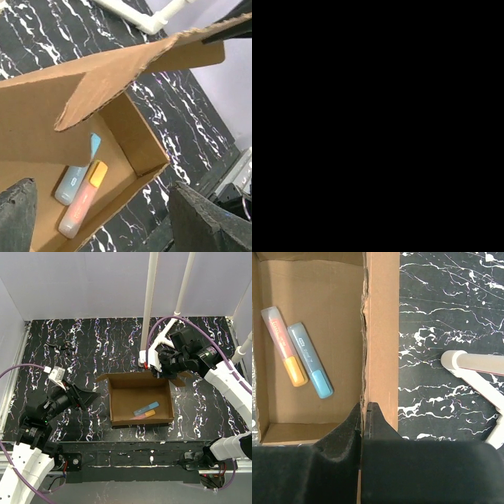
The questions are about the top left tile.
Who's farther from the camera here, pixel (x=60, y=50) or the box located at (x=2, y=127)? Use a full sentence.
Between pixel (x=60, y=50) and the box located at (x=2, y=127), the more distant from the lens is pixel (x=60, y=50).
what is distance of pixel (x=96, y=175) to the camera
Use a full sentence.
The range from the camera to pixel (x=96, y=175) is 17.0 inches.
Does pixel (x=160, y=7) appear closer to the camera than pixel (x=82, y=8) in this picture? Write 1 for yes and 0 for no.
0
